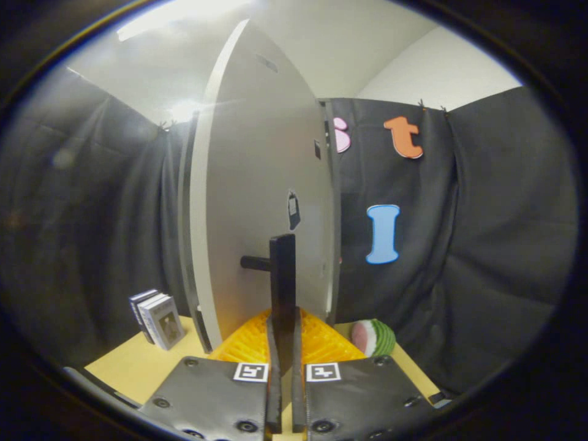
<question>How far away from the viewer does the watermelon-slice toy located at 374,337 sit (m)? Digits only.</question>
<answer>0.522</answer>
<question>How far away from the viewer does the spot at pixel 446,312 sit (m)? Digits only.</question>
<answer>0.703</answer>
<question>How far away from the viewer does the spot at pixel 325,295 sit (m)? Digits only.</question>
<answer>0.395</answer>
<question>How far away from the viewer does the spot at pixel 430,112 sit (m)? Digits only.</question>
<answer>0.737</answer>
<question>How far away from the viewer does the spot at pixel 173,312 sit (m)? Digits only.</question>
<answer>0.593</answer>
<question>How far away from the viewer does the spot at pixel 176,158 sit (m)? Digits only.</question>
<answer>0.927</answer>
